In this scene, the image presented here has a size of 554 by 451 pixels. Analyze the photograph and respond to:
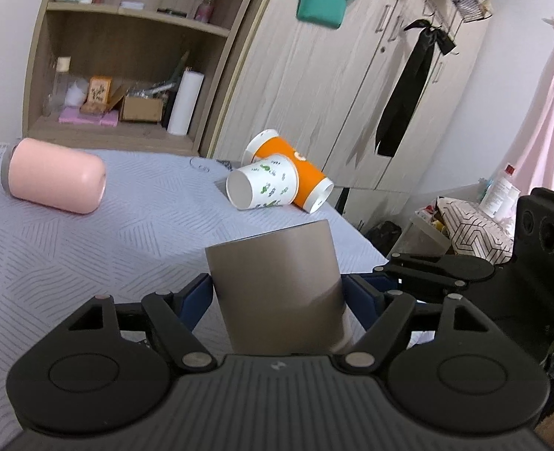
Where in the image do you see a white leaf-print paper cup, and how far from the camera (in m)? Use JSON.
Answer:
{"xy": [262, 181], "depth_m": 0.346}

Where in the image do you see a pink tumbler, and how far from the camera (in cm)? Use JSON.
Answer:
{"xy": [54, 180], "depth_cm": 19.8}

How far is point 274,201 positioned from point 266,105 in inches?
15.44

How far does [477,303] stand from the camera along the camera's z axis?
13.0 centimetres

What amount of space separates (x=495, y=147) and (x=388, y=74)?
25.89 inches

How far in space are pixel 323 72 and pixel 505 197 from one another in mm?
653

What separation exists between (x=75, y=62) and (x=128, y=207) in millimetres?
717

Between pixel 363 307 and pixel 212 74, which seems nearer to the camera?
pixel 363 307

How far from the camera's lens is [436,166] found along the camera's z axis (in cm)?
118.5

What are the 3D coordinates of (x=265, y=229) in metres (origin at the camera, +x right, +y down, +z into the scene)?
(-0.014, 0.004, 0.351)

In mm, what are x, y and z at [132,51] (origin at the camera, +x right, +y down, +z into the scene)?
(-452, -539, 656)

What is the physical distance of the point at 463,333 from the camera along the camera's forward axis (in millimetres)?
62

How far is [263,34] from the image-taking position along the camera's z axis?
1.754ft

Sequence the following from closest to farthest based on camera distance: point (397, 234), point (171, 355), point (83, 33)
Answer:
point (171, 355) < point (83, 33) < point (397, 234)

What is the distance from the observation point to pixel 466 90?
1006 millimetres

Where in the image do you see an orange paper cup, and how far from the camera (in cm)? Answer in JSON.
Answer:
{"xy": [303, 170], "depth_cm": 40.7}

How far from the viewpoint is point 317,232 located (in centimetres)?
13.5

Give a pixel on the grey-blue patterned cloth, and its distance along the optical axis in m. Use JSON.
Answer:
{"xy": [87, 253], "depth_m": 0.205}

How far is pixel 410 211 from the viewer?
1319 mm

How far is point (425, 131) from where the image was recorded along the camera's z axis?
1050mm

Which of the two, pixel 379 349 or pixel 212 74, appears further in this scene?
pixel 212 74

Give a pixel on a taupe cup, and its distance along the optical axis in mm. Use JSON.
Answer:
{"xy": [273, 278], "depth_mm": 125}
